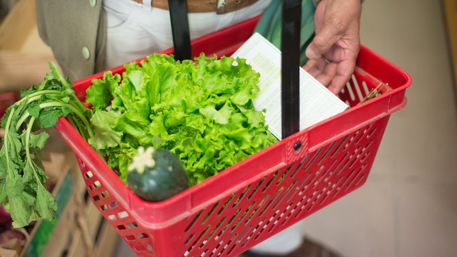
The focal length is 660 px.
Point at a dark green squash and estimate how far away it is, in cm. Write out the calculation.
Location: (156, 175)
Opposite edges: (128, 169), (189, 180)
Size in pixels = sqrt((189 - 128)^2 + (180 - 169)^2) = 62 px
Actual size: about 7.5 cm
Depth = focal length * actual size / size in pixels = 660 * 7.5 / 62 = 79.8 cm
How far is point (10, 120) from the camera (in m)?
0.884
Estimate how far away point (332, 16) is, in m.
1.024
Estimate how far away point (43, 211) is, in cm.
88.8
